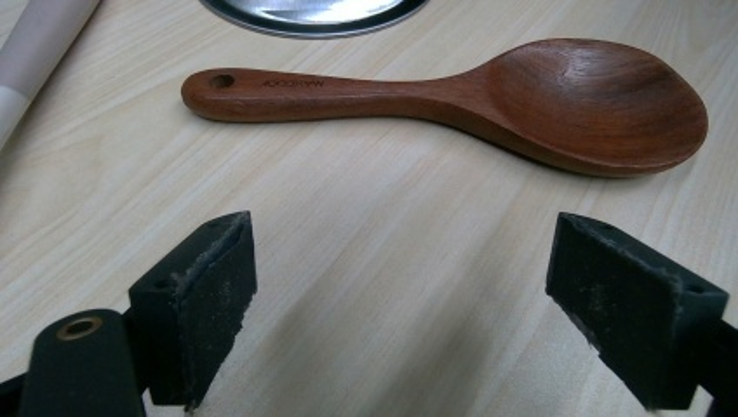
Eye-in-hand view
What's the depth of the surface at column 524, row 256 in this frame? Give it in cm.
The camera is 13.5 cm from the surface at column 524, row 256.

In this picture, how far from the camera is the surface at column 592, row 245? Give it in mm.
It's roughly 78 mm from the lens.

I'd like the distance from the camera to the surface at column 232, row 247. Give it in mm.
78 mm, roughly.

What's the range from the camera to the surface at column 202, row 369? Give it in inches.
Looks like 2.6 in.

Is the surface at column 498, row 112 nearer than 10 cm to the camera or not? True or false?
false

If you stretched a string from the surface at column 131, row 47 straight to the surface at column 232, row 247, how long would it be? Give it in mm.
Around 159 mm, point to point.

